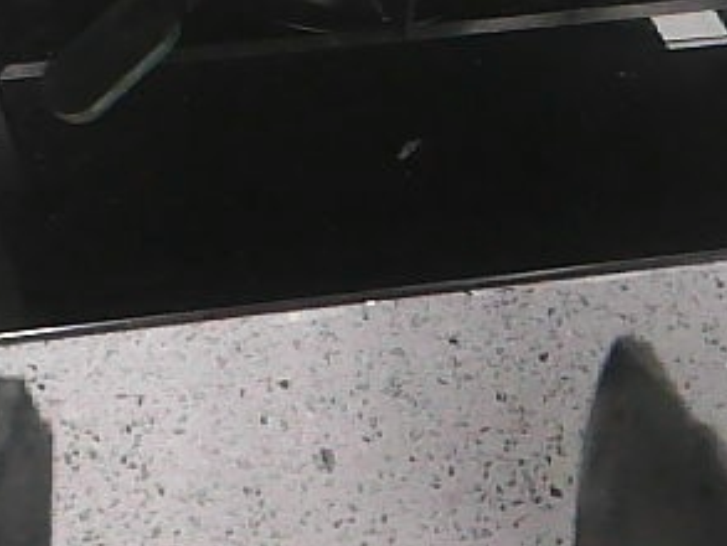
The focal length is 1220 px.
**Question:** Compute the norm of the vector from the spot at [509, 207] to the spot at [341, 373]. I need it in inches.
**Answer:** 2.8 in

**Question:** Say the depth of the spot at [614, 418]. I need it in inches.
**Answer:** 4.6 in

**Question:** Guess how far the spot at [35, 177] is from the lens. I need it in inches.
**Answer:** 13.8 in

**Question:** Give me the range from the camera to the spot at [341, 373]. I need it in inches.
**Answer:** 12.9 in

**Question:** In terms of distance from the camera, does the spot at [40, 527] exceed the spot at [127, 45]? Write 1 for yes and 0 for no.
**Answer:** 0

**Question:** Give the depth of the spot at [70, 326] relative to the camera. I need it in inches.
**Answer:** 12.9 in

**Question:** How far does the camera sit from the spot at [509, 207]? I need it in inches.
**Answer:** 13.9 in

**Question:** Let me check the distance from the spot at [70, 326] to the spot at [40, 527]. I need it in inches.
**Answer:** 8.7 in

